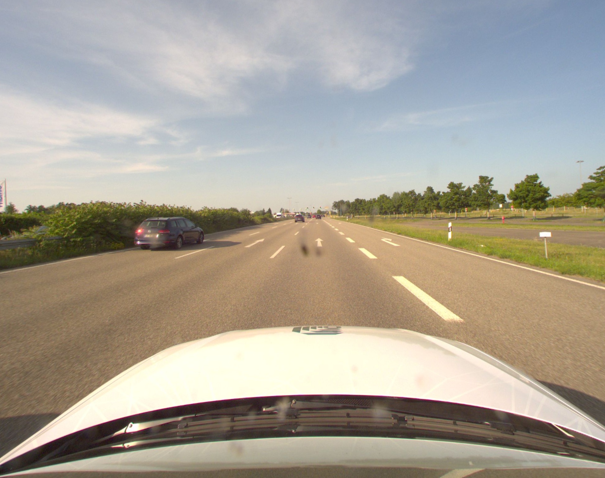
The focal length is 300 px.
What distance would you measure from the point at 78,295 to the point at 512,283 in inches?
349

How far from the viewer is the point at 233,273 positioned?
26.7 ft

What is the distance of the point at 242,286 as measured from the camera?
6529 mm

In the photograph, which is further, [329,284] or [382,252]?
[382,252]

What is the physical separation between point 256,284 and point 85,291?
3.45 meters

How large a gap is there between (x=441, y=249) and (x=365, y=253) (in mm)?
3445

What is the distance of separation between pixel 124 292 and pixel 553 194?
56.2 metres

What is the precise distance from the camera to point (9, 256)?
10.4 m

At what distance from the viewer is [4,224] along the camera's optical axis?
28.3 m

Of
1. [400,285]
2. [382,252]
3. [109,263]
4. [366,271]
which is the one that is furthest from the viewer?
[382,252]

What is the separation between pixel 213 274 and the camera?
312 inches

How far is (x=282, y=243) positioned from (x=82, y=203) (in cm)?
943

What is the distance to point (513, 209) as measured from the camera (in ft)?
237

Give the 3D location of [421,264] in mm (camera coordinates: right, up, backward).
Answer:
(3544, -733, -8884)

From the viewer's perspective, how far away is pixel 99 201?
15202 millimetres

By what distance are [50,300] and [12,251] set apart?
7.39 meters

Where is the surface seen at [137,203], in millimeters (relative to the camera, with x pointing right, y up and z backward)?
(-9602, 2061, -17667)

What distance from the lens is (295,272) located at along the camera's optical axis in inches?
320

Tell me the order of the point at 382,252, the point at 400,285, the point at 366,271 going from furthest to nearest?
the point at 382,252 → the point at 366,271 → the point at 400,285

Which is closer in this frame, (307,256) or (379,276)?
(379,276)

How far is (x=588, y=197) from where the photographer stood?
36.6 metres

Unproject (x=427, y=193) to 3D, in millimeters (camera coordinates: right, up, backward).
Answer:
(30909, 11240, -72091)

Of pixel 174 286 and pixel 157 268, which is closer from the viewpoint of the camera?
pixel 174 286
